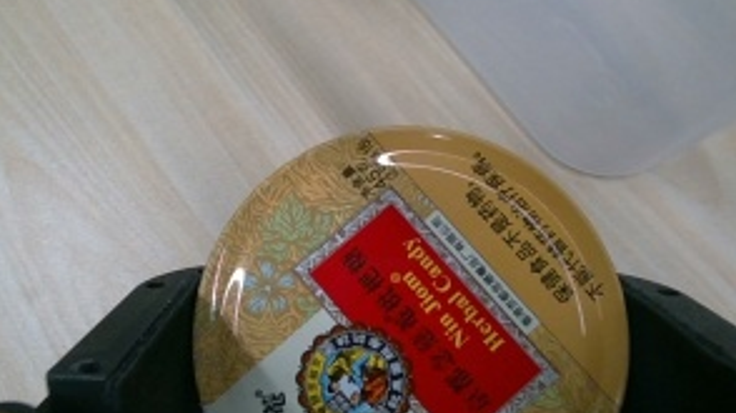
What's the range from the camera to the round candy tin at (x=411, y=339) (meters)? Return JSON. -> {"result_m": 0.081}
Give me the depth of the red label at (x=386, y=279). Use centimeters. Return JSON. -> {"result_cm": 8.1}
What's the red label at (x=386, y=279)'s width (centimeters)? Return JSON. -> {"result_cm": 1.3}
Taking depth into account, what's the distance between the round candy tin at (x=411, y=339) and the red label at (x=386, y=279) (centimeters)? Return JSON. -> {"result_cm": 1.0}
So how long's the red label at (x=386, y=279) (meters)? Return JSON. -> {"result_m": 0.034}
